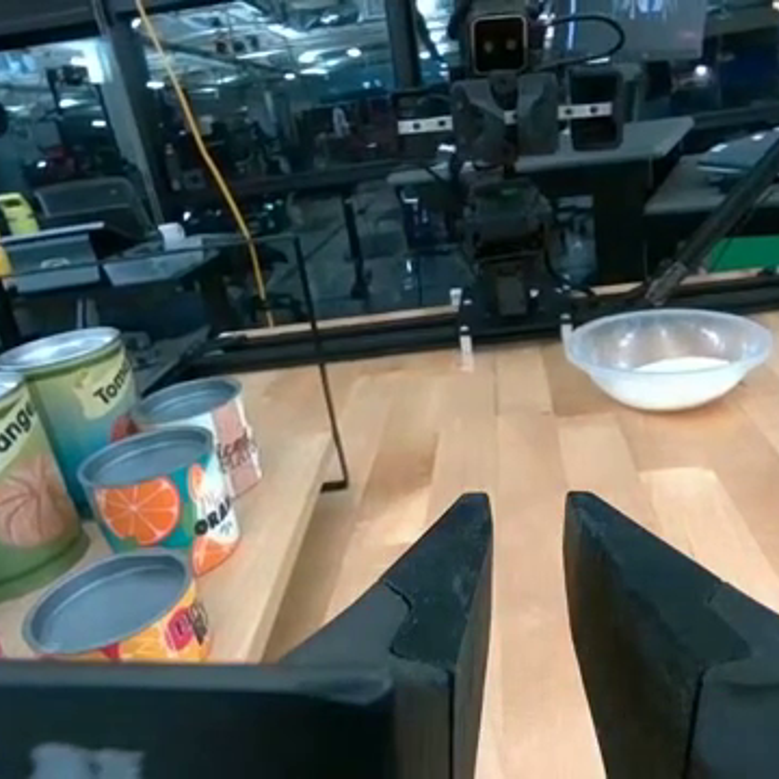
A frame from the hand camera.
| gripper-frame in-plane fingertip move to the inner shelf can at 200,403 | Left by 0.162 meters / down by 0.087 meters. |
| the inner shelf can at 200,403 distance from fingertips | 0.340 meters. |
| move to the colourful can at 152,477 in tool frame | Left by 0.160 meters / down by 0.097 meters / forward by 0.210 meters. |
